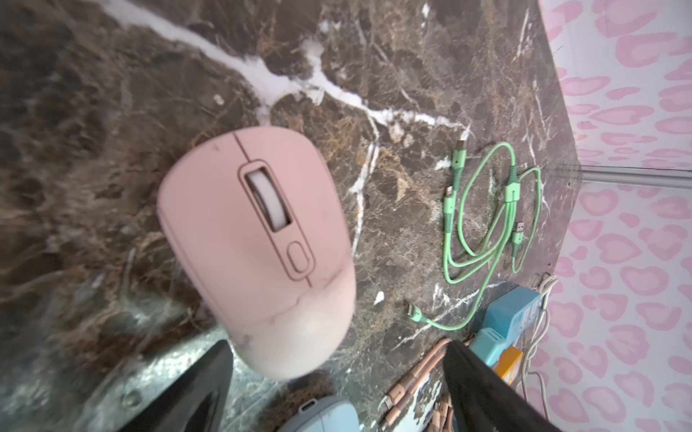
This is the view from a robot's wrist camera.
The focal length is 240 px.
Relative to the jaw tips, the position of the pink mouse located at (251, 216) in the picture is higher.
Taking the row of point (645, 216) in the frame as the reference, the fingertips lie below it.
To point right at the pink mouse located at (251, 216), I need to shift 2.7 cm to the left and 5.4 cm up.
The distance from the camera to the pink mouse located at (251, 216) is 7.5 cm.
